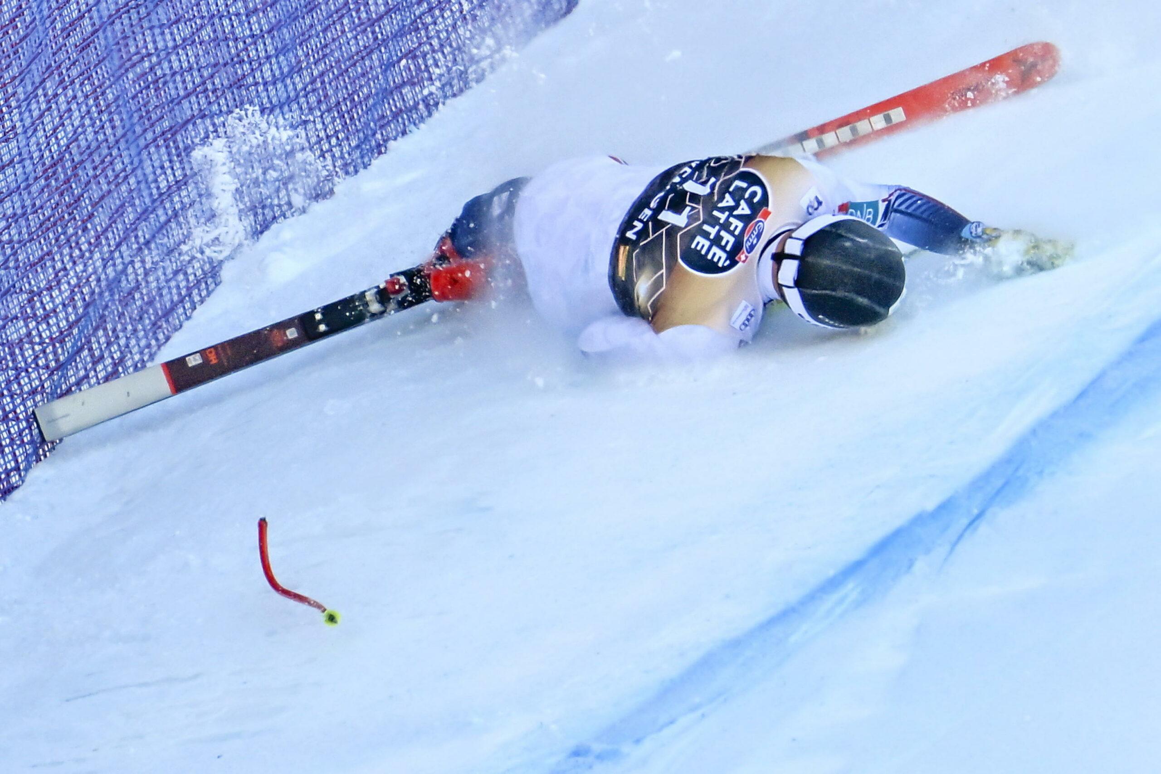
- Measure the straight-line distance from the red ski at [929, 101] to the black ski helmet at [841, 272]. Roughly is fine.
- approx 1.1 m
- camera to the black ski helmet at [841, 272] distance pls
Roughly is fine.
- That's 2.5 m.
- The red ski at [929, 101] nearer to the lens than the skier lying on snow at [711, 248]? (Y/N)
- N
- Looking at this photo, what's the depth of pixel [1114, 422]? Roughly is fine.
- It's about 2.4 m away.
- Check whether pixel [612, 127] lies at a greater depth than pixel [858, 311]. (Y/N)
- Y
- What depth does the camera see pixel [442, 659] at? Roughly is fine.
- Maybe 2.5 m.
